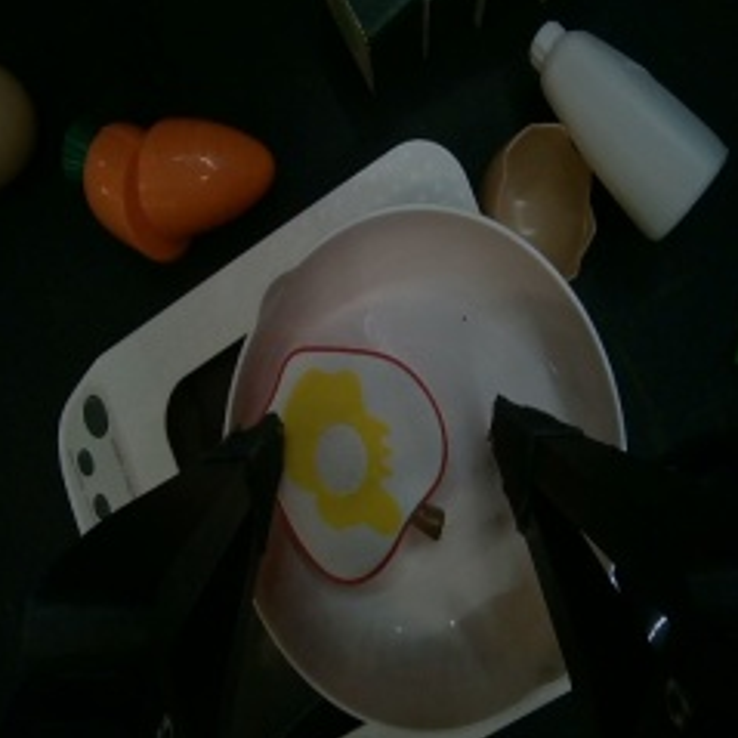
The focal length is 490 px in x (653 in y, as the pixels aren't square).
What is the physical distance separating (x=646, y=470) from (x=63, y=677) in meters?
0.10

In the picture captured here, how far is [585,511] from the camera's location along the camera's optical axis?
0.10 metres

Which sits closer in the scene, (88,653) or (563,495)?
(88,653)

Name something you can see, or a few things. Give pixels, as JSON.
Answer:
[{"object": "white bowl", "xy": [538, 612]}]

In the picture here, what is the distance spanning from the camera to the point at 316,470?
15.6cm

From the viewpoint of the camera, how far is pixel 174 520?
88mm

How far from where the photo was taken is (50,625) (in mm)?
70

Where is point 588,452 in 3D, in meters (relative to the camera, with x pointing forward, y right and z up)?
(0.105, 0.048, -0.014)

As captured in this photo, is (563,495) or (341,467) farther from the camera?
(341,467)

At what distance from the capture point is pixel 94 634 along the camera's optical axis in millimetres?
70

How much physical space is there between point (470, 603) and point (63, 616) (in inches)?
4.92

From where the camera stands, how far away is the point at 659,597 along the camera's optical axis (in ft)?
0.25

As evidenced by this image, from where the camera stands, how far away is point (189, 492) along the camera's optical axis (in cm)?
9.8

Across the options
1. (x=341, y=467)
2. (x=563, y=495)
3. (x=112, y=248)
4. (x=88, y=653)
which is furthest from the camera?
(x=112, y=248)

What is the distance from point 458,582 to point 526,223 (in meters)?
0.10

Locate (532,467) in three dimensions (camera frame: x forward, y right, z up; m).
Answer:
(0.121, 0.041, -0.018)

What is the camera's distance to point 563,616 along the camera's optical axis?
0.359 feet

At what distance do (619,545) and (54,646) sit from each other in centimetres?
9.2
